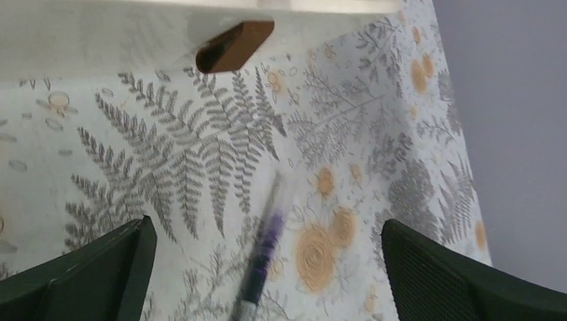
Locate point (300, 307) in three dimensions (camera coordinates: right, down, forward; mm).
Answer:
(11, 95, 255)

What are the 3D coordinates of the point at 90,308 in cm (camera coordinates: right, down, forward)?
(-4.7, 3.6, 9.5)

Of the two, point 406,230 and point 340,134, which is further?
point 340,134

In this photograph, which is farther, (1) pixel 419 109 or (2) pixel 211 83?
(1) pixel 419 109

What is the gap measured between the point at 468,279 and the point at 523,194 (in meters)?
0.59

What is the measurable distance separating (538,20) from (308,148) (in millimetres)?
437

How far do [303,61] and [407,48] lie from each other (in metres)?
0.20

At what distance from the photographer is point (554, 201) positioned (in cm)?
57.2

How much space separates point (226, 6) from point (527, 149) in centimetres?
57.0

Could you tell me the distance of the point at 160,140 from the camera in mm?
197

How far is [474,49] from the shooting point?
0.58 metres

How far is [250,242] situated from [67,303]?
0.495ft

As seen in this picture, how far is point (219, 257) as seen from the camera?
0.699ft

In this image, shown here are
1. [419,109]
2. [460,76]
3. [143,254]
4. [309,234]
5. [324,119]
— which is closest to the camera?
[143,254]

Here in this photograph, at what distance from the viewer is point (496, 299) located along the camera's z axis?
7.4 cm

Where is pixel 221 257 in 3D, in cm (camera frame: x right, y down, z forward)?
(-3.4, 5.2, 21.4)

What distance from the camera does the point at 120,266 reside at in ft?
0.37

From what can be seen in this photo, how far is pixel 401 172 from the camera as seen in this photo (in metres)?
0.39

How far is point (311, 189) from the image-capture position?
0.28m

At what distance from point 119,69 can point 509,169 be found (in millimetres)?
584

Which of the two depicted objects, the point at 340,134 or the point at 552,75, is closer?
the point at 340,134

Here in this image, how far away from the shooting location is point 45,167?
15.5 centimetres

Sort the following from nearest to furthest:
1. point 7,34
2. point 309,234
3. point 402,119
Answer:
point 7,34, point 309,234, point 402,119
